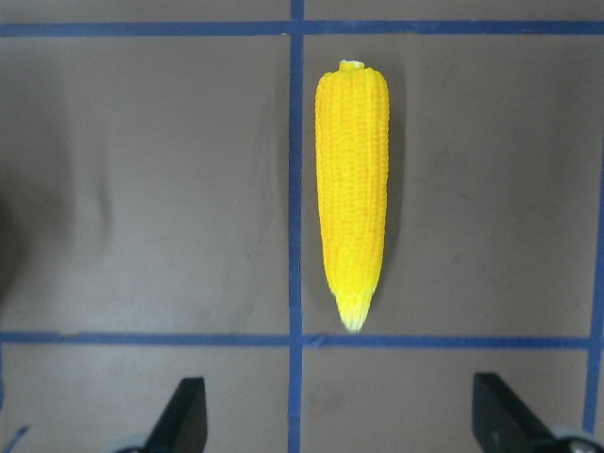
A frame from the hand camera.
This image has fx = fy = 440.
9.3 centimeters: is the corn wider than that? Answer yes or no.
No.

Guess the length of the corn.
Around 18.6 centimeters.

